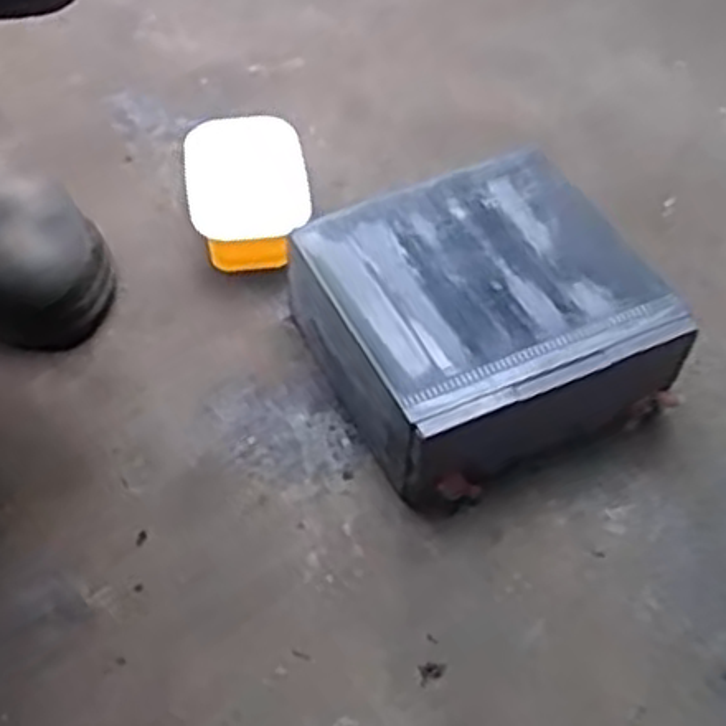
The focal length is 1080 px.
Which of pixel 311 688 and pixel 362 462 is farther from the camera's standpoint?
pixel 362 462

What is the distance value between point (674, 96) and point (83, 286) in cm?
50.0

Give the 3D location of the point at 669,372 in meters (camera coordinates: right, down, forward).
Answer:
(0.183, 0.005, 0.662)

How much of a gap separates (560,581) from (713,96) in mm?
463

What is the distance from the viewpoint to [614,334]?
621mm

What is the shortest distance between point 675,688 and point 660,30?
22.73 inches

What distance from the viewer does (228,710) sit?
1.836ft

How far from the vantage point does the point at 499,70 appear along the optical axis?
902 mm

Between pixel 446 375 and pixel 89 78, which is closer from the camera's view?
pixel 446 375

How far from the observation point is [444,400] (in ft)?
1.929

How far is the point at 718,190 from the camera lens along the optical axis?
0.818 metres

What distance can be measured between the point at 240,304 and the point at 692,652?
1.149 feet

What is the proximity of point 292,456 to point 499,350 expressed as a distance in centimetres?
14.4

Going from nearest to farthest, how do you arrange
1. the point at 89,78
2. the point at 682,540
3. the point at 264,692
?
the point at 264,692 < the point at 682,540 < the point at 89,78

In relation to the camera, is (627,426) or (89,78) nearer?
(627,426)

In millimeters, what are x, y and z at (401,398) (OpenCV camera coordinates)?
(20, 19, 587)

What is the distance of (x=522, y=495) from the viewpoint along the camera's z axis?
25.36 inches

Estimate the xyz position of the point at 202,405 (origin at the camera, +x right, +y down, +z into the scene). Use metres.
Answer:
(-0.103, 0.027, 0.680)

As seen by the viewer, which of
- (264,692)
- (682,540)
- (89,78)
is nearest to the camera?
(264,692)

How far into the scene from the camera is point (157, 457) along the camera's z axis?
0.652m

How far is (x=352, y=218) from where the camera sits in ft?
2.219

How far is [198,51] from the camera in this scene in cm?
89.5

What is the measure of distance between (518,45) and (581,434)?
41.0 cm
